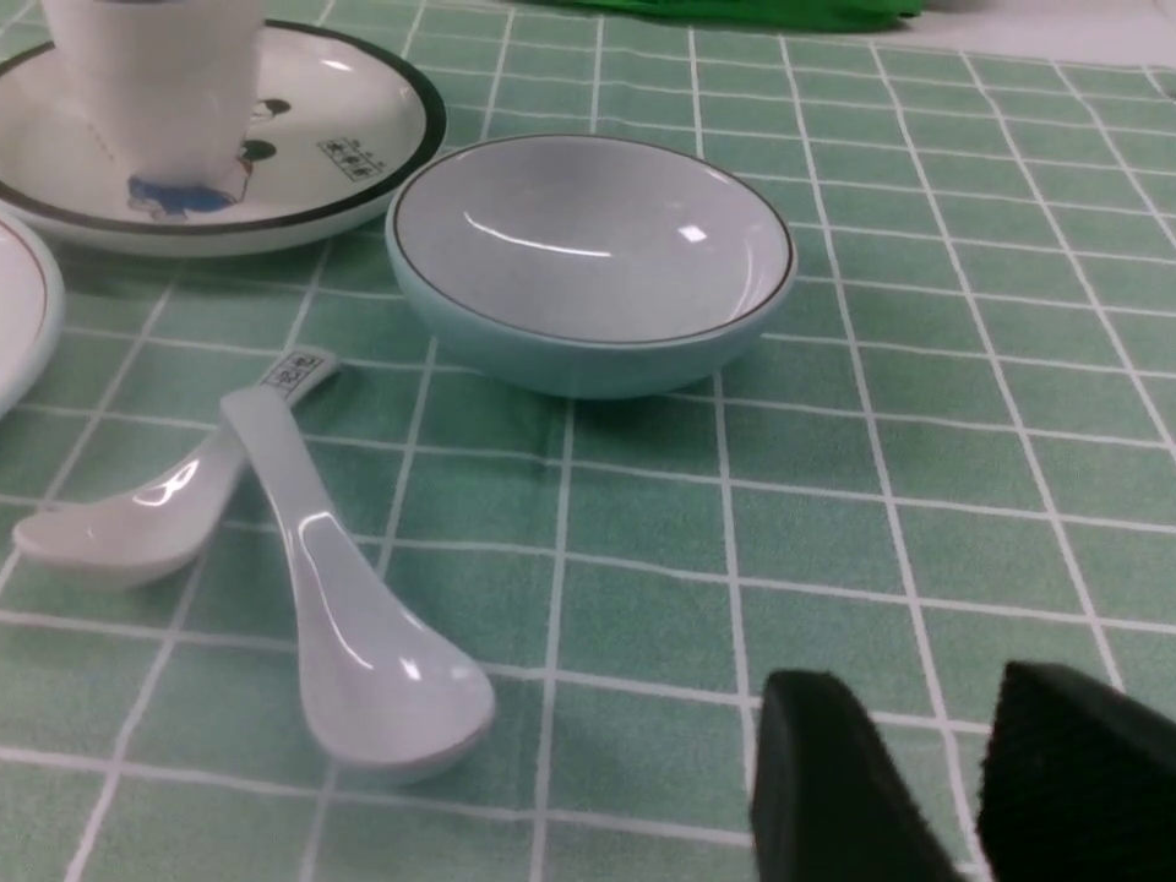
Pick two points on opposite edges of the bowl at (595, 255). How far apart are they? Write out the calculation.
Physical size ≈ 12.2 cm
Edges: (392, 267), (795, 267)
Size in pixels = 795 − 392 = 403 px
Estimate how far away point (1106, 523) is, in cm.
33.0
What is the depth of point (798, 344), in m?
0.388
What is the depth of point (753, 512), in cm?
32.4
